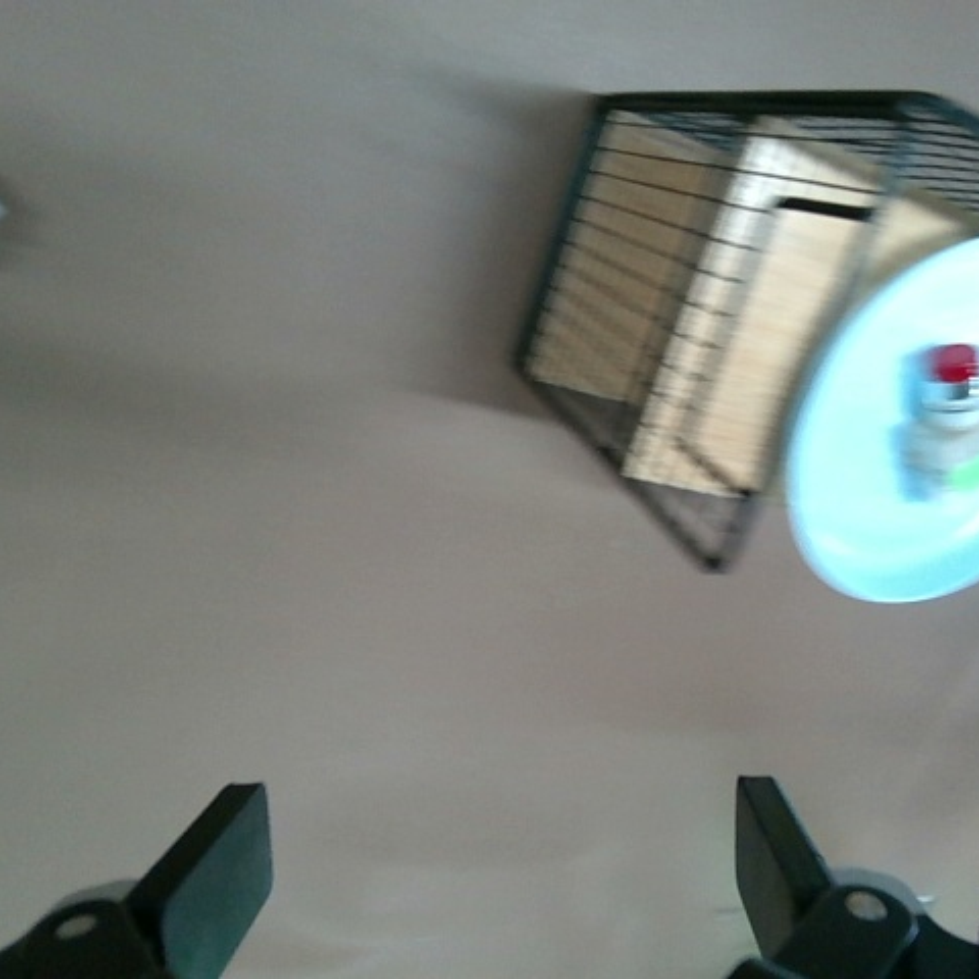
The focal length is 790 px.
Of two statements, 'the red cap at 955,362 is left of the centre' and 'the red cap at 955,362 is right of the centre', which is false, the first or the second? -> the first
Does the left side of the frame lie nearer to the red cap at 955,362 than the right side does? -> no
